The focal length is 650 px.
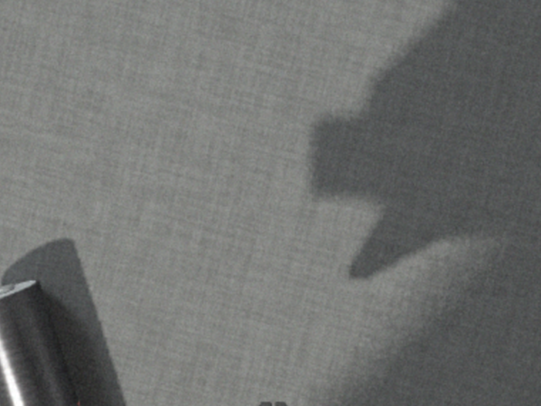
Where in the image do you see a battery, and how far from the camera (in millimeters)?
[29, 376], 184 millimeters

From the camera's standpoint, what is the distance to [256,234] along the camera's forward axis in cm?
19.7

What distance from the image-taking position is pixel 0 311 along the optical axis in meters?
0.181

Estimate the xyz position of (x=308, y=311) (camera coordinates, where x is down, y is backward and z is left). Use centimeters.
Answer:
(3.3, -19.9, -1.1)

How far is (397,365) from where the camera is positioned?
0.200 m

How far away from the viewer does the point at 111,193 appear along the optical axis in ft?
0.646

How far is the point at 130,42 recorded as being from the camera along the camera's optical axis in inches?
7.52

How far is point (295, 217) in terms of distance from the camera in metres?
0.196

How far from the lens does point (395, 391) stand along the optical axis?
20.1 cm

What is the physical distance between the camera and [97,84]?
0.193m

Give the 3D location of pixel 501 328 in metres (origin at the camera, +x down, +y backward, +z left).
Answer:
(0.037, -0.198, -0.069)
